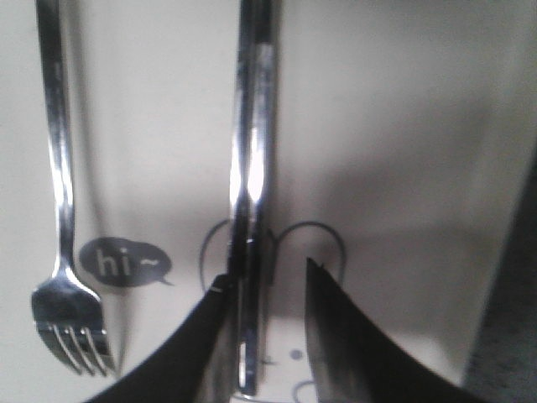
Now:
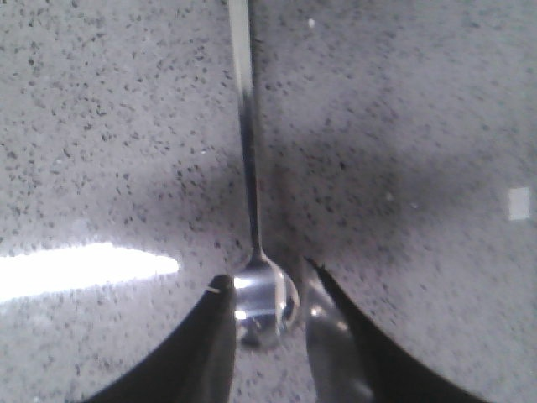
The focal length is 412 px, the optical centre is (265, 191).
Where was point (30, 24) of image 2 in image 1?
out of view
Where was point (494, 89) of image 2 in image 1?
out of view
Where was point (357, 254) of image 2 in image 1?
out of view
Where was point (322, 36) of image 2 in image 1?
out of view
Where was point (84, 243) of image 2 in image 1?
out of view
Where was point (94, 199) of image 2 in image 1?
out of view
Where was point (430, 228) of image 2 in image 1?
out of view
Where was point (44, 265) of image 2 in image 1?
out of view
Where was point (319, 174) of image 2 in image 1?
out of view
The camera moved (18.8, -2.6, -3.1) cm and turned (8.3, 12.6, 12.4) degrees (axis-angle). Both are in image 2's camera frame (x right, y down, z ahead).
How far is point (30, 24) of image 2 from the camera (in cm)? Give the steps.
In image 1: out of view, so can't triangulate
Depth ≈ 16.7 cm
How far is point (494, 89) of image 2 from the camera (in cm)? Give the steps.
In image 1: out of view, so can't triangulate
Depth ≈ 19.7 cm
